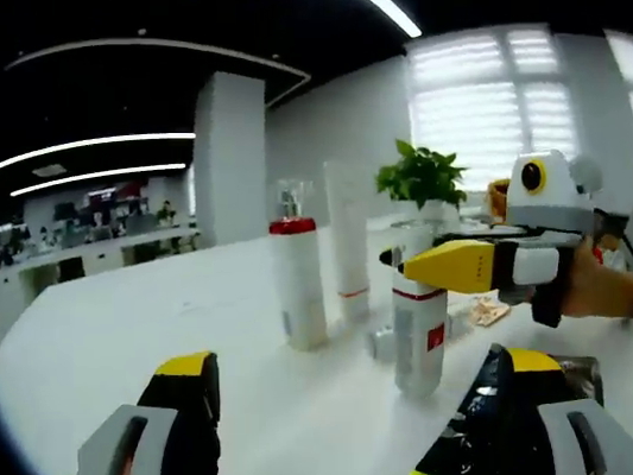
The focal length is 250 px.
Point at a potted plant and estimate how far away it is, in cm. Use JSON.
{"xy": [423, 175], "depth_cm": 89.9}
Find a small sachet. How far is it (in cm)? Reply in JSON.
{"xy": [488, 312], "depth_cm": 26.6}
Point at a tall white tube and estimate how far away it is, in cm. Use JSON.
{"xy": [347, 236], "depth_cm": 28.3}
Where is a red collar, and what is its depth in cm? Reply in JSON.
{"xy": [293, 226], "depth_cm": 21.6}
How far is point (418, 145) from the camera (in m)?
2.361
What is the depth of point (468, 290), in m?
0.117
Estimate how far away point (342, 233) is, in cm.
28.1
